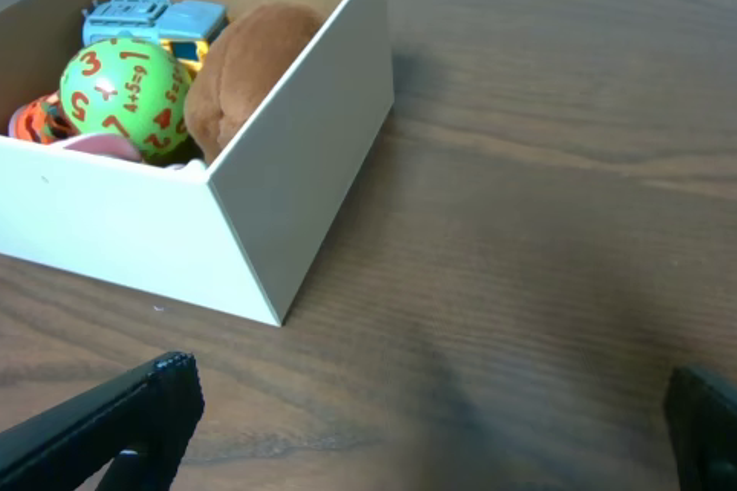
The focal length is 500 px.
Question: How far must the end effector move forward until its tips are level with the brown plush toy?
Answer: approx. 185mm

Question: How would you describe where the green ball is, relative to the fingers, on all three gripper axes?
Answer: 159mm left, 29mm up and 188mm forward

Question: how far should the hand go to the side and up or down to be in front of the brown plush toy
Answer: 87mm left and 44mm up

